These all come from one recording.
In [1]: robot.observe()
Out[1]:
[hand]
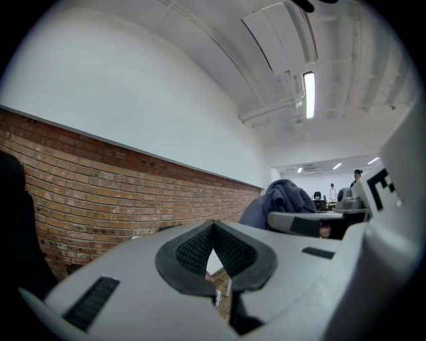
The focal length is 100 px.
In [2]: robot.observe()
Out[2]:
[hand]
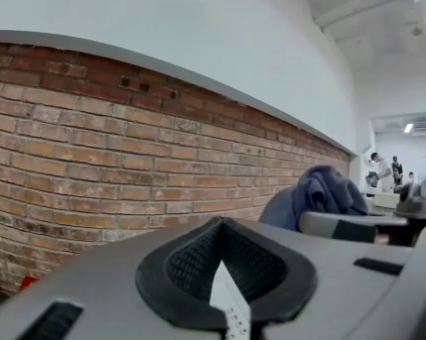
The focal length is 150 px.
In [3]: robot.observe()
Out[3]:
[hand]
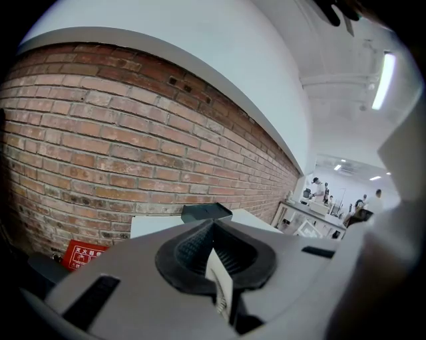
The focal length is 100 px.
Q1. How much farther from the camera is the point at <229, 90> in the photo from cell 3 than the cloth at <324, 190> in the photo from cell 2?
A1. 263 millimeters

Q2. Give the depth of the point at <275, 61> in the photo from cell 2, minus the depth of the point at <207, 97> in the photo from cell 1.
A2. -668 millimeters

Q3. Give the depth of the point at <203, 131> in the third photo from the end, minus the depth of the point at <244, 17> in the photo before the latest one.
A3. 645 millimeters

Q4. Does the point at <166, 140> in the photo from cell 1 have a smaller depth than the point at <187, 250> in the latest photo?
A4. No

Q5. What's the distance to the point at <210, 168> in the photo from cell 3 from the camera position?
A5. ~557 millimeters

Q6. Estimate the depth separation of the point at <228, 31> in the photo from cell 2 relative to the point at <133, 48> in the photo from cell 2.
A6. ~148 millimeters

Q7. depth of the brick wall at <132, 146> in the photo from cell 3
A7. ~326 millimeters

